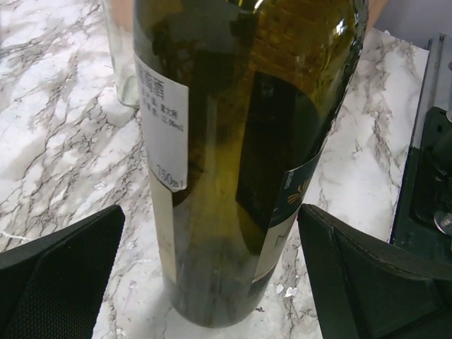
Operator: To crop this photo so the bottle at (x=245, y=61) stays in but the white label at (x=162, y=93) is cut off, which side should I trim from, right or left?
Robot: Left
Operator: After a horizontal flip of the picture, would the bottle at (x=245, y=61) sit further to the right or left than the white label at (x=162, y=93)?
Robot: Left
